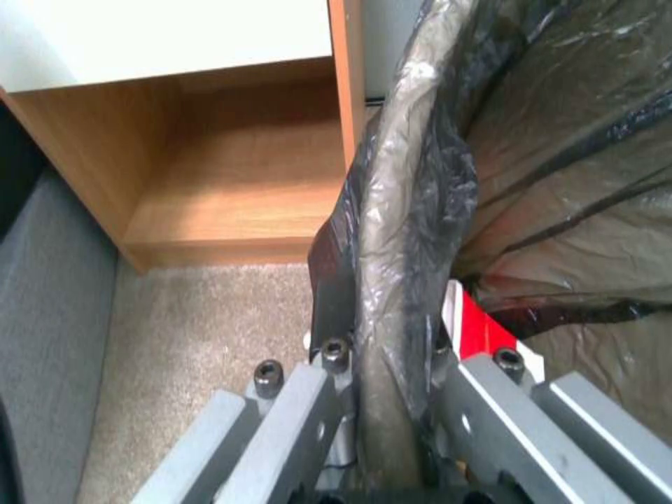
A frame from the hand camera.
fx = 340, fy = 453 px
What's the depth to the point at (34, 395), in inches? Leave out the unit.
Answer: 15.5
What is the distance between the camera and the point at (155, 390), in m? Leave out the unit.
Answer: 0.490
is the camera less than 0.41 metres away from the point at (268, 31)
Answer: Yes.
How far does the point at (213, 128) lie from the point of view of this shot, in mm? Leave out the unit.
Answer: 622
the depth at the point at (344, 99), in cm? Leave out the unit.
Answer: 38.4
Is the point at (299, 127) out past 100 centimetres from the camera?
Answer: No.
